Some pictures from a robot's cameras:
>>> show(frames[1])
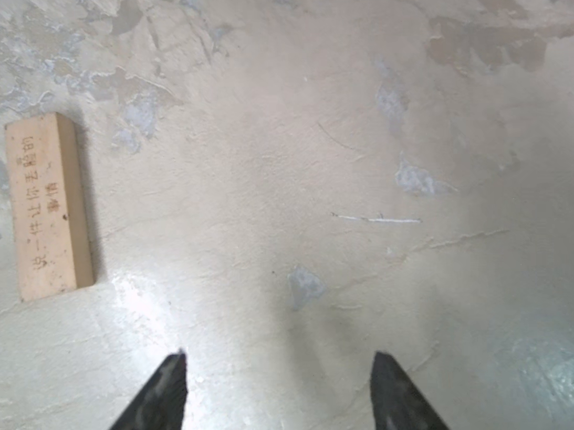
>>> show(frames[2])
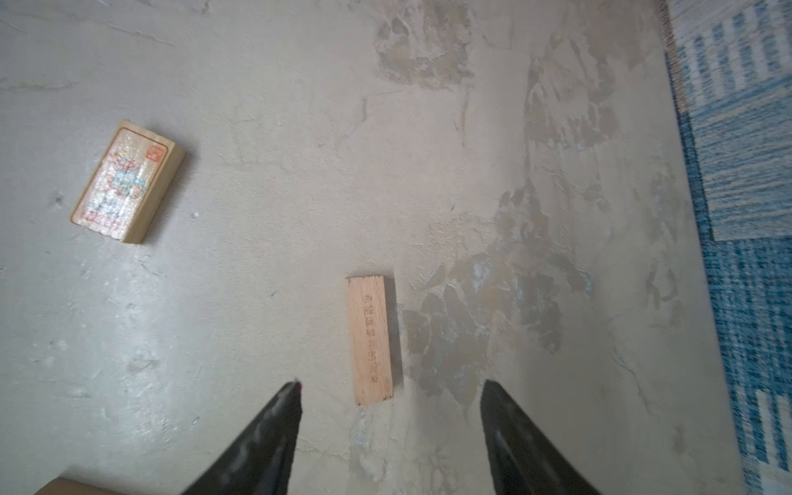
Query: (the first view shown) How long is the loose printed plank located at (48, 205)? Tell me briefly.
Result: Measured along its longest side, the loose printed plank located at (48, 205) is about 74 millimetres.
